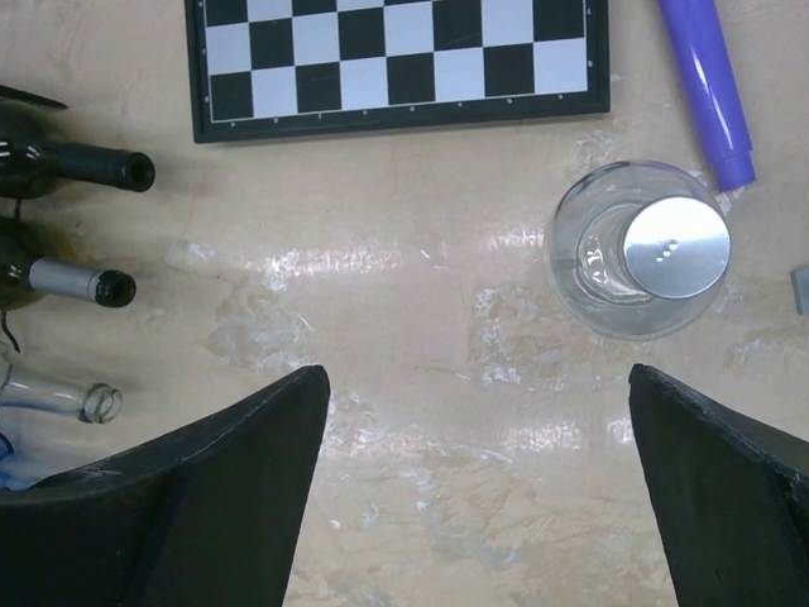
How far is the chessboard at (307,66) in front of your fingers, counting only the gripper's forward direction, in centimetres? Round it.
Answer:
33 cm.
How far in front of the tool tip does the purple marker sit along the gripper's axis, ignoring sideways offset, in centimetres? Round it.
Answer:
28 cm.
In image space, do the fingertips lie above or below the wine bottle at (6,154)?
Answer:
Below.
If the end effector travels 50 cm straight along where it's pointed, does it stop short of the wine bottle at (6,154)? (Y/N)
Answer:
N.
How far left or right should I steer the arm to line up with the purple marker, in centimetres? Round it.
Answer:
15 cm to the right.
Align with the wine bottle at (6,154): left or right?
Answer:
Left.
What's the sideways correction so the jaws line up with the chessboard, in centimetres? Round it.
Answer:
13 cm to the left.
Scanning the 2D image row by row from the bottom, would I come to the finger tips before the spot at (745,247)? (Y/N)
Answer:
Y.
